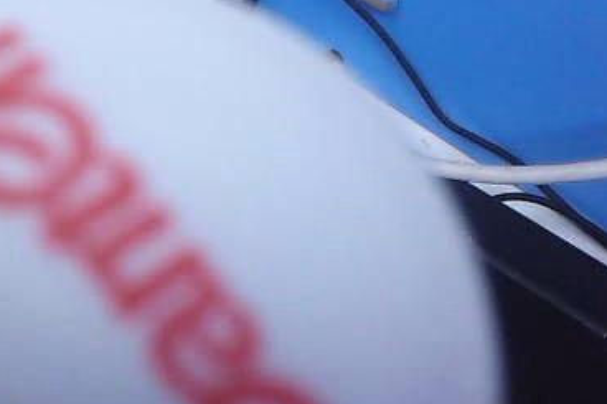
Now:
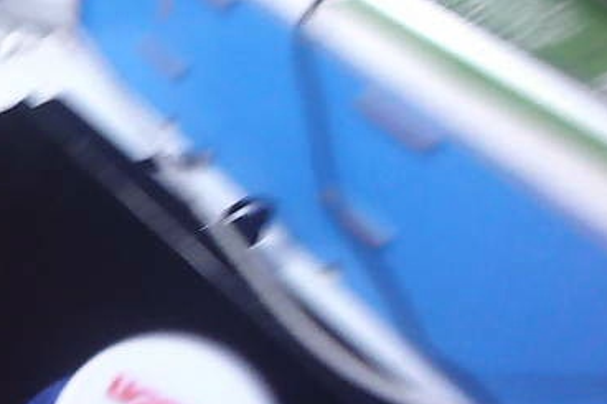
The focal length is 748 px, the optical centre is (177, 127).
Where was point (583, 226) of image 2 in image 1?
out of view
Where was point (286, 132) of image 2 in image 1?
out of view
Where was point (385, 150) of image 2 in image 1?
out of view
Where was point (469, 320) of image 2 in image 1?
[499, 81]
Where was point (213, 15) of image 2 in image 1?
out of view
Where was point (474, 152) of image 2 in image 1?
out of view
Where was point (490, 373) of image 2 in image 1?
[530, 141]
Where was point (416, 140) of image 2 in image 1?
out of view
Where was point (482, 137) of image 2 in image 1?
out of view
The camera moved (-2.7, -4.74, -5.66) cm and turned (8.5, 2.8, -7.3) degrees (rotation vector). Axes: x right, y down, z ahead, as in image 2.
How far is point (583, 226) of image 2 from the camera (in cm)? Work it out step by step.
Same point in image 1: out of view, so can't triangulate
Estimated depth ≈ 28.3 cm
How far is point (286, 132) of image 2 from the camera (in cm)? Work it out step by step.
Same point in image 1: out of view, so can't triangulate
Estimated depth ≈ 38.7 cm
